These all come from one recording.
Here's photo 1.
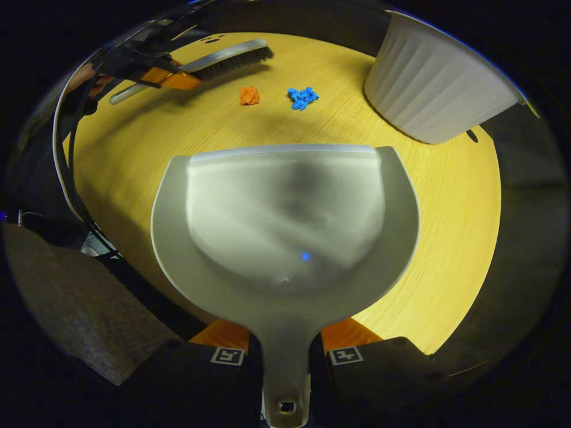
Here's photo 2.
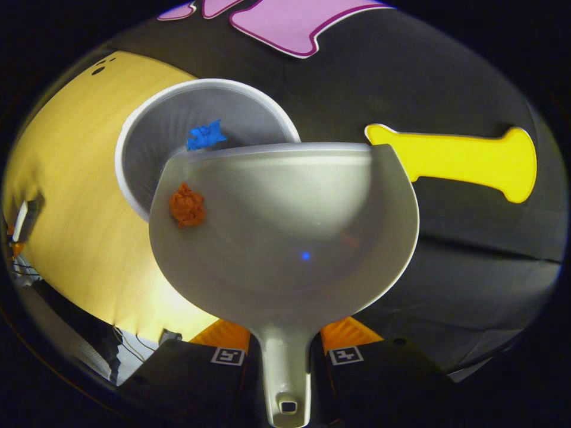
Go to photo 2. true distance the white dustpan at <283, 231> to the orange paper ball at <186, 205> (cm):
8.8
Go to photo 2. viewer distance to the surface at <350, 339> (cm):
7.7
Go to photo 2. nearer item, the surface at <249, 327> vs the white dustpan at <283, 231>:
surface at <249, 327>
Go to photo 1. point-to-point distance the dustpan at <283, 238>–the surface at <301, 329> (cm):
8.7
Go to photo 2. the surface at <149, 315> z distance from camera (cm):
31.4
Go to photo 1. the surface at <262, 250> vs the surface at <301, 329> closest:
surface at <301, 329>
